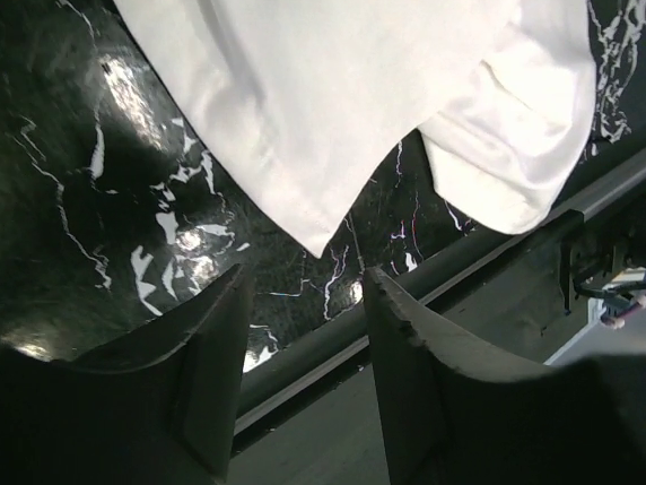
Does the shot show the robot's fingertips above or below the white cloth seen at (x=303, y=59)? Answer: below
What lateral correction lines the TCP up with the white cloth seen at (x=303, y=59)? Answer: left by 3 mm
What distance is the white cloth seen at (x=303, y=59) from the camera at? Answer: ~182 mm
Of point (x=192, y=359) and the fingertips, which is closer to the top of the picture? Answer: the fingertips
